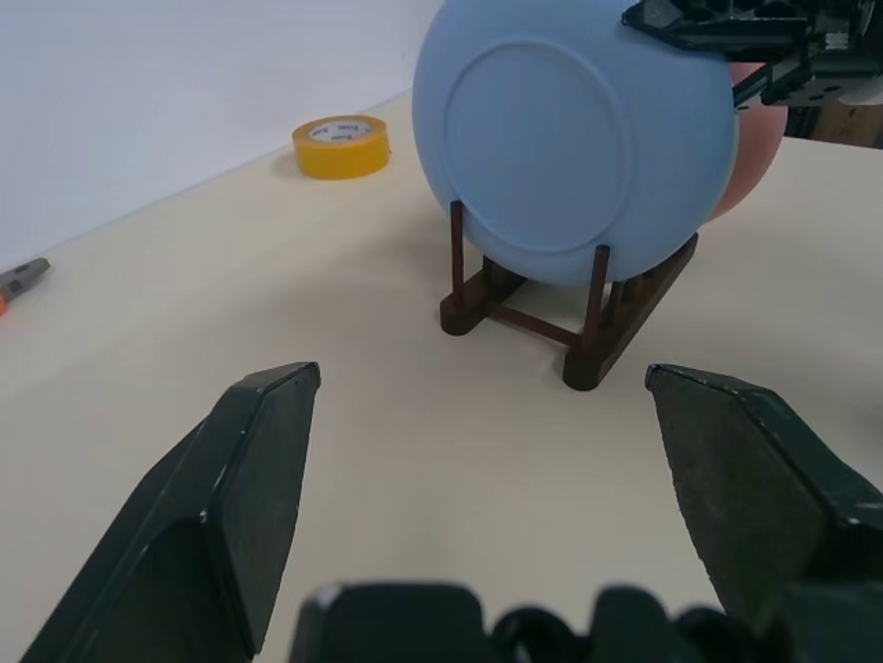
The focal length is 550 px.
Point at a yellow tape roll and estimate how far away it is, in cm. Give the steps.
Pixel: (341, 145)
Edge pixels: (295, 151), (388, 144)
Span in the image = sqrt((388 - 295)^2 + (151 - 144)^2) = 93 px
True span ≈ 9.6 cm
Depth = focal length * true span / span in the image = 550 * 9.6 / 93 = 56.8 cm
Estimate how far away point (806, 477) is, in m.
0.063
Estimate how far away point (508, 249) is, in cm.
30.4
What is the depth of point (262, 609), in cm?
7.0
